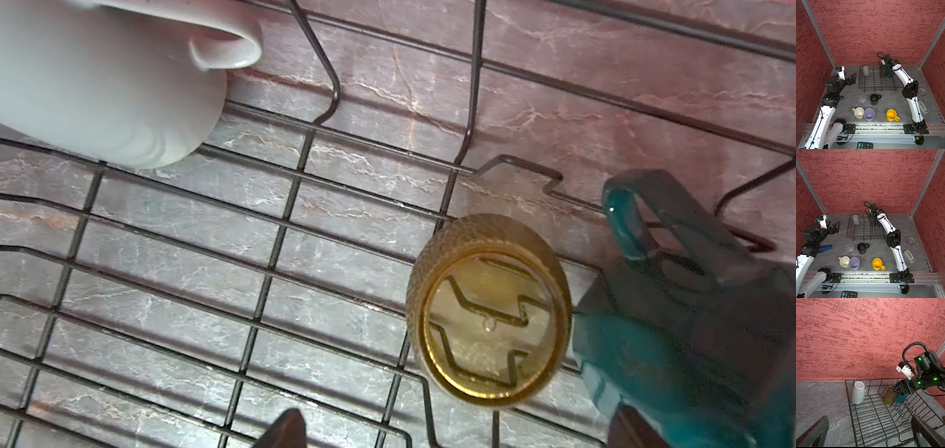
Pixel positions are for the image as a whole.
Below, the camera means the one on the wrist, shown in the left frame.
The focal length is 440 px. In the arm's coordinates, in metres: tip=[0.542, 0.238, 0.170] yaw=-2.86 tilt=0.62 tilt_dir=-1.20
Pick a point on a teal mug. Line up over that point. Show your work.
Teal mug: at (777, 381)
Where the gripper would land: (464, 328)
Offset right in the image: about 0.079 m
Offset up in the image: about 0.007 m, ignoring height (the point only appears below the landing spot because of the viewpoint)
Image right, in the arm's axes = (cos(yaw), sin(yaw)) = (cos(-2.86), sin(-2.86)) = (-0.961, -0.278)
Image up, in the arm's axes = (-sin(yaw), cos(yaw)) = (0.278, -0.961)
Move = offset right * image right + offset up * image up = 0.079 * (-0.961, -0.278) + 0.007 * (0.278, -0.961) = (-0.074, -0.029) m
Target = tip + move = (0.542, 0.238) + (-0.074, -0.029) = (0.468, 0.209) m
Distance to move = sqrt((-0.074)^2 + (-0.029)^2) = 0.079 m
Lined up already (within 0.02 m)? 0.079 >= 0.02, so no
